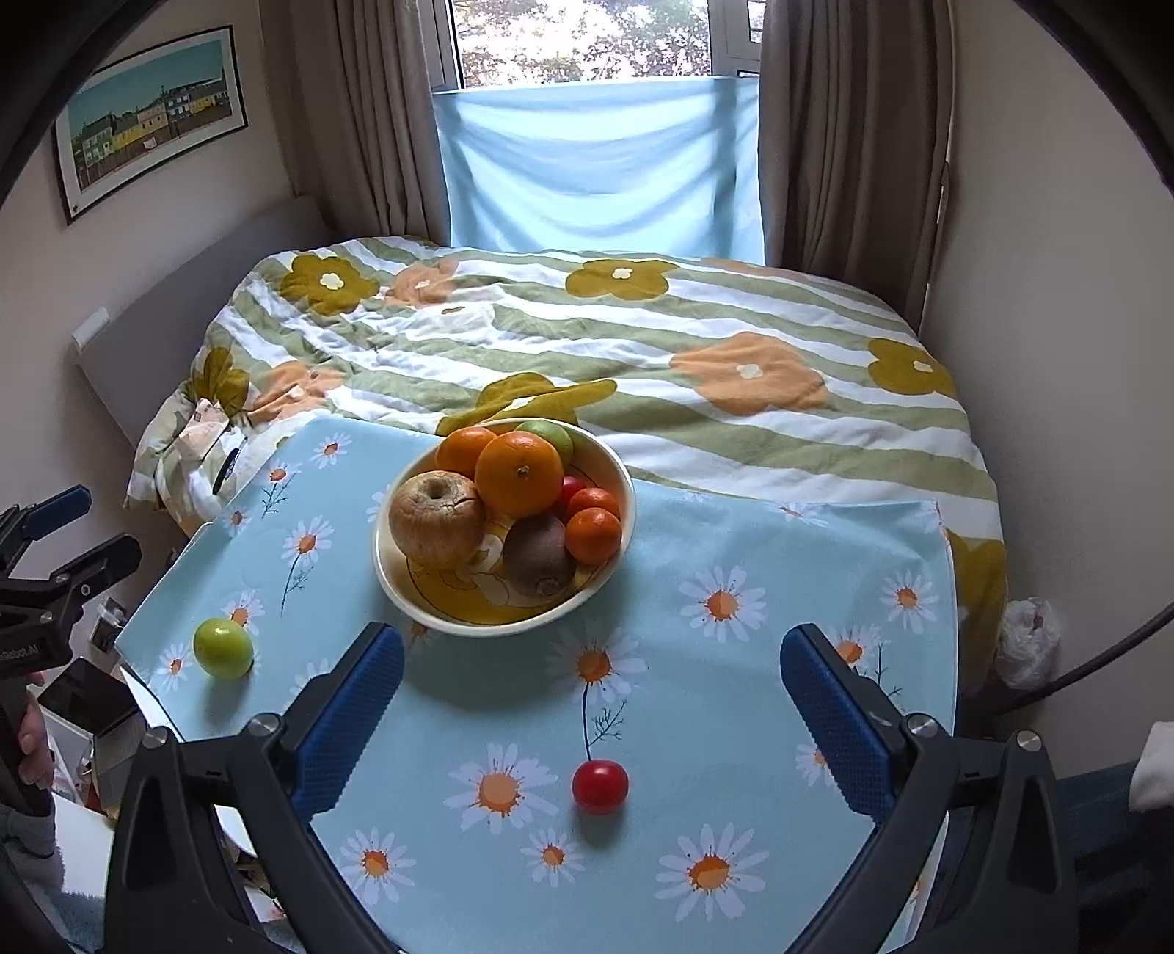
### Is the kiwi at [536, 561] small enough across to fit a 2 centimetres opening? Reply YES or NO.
NO.

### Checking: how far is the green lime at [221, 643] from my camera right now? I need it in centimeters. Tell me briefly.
Maybe 25.1 centimetres.

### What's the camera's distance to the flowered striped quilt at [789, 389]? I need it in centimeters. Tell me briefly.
Its depth is about 70.9 centimetres.

